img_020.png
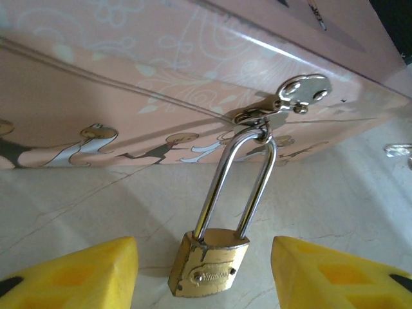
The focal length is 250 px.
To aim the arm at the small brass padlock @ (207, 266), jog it 0.1 cm to the right and 1.0 cm down.
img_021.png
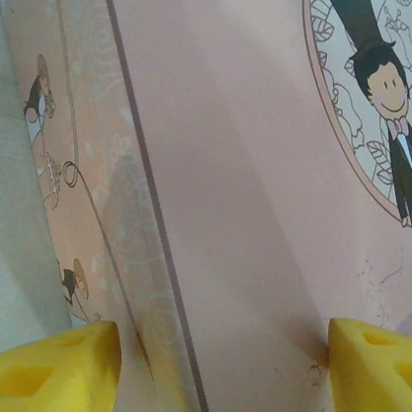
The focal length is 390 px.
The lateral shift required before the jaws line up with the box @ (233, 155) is 0.3 cm to the right.
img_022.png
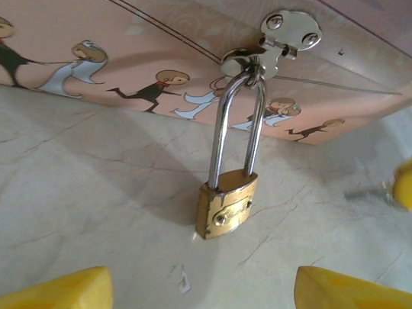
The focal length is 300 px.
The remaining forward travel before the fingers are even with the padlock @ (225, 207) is 4.1 cm.
